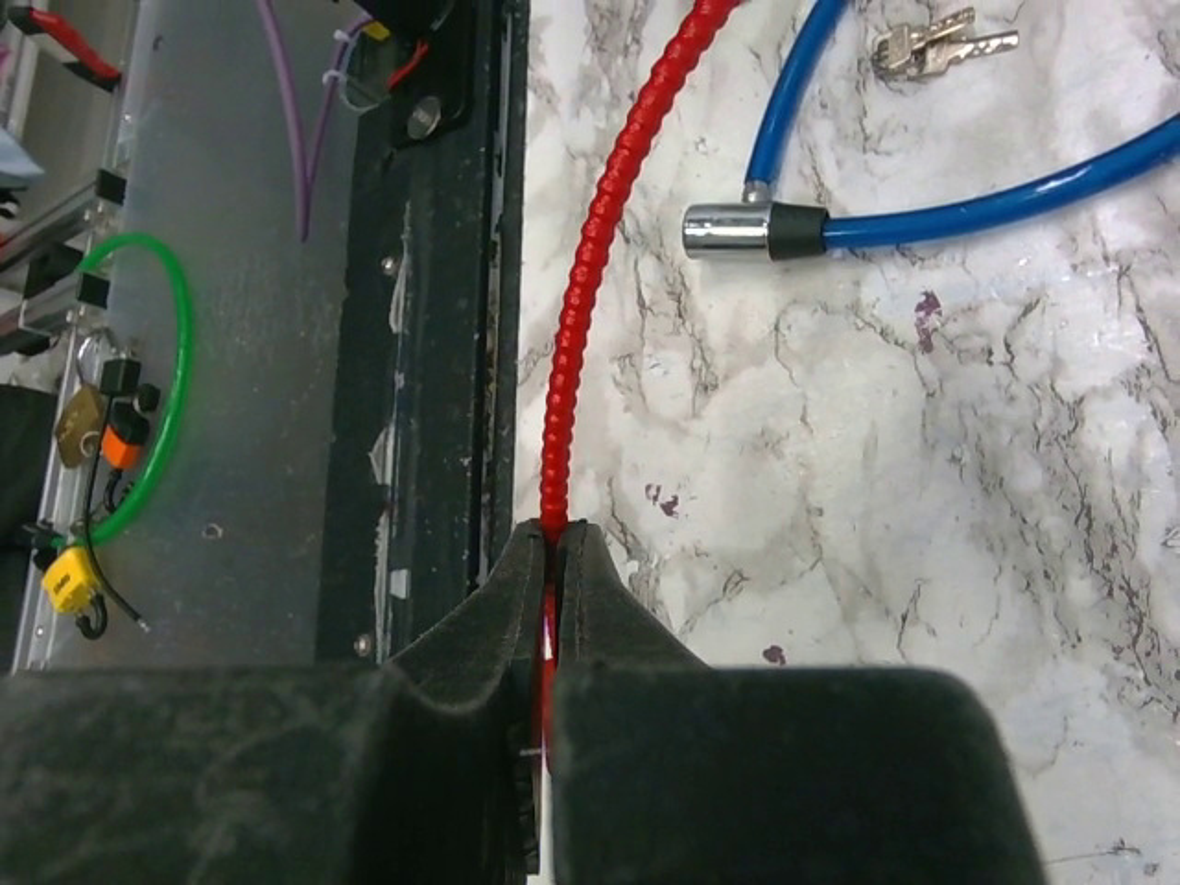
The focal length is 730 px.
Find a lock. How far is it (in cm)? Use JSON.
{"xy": [80, 423], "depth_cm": 65.9}
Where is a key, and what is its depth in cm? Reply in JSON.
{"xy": [944, 54], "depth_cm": 29.7}
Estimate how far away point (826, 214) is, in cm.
29.8
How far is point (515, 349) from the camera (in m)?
0.407
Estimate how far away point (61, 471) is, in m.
0.688
